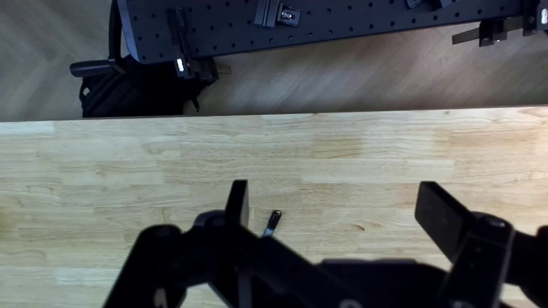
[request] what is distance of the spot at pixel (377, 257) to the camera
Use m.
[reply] 0.643 meters
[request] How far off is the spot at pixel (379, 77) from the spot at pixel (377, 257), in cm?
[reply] 81.5 centimeters
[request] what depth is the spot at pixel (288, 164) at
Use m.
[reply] 0.610 meters
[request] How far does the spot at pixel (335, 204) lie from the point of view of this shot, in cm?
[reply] 62.2 centimeters
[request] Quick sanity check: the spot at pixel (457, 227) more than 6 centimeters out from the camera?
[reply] Yes
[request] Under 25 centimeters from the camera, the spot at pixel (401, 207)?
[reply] No
